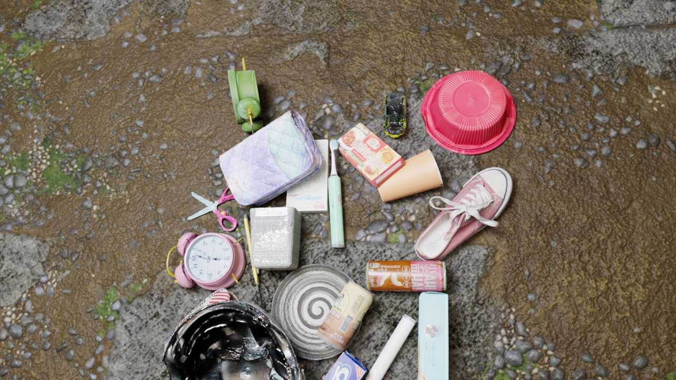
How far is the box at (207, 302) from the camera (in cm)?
92.8
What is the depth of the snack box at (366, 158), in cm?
97.6
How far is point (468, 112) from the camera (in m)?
0.957
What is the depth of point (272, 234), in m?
0.906
